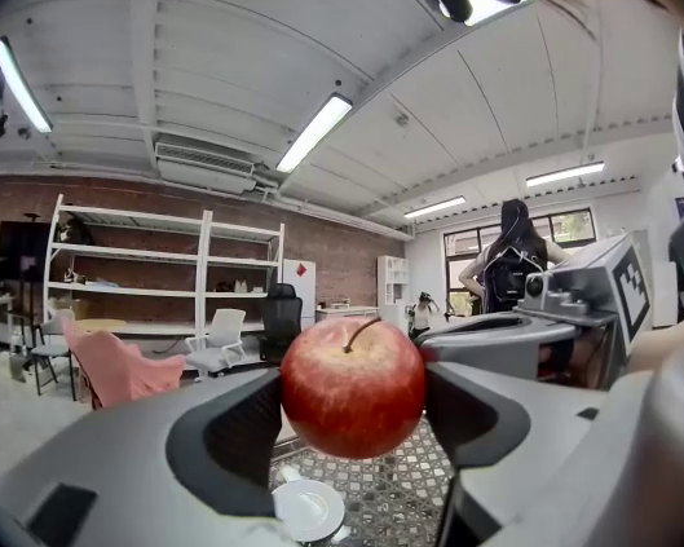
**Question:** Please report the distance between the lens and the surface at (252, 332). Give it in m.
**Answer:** 2.43 m

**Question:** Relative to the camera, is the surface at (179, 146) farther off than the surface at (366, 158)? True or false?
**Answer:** false

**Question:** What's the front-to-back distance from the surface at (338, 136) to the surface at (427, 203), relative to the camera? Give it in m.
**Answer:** 1.67 m

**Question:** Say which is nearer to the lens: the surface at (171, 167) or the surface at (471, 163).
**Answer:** the surface at (171, 167)

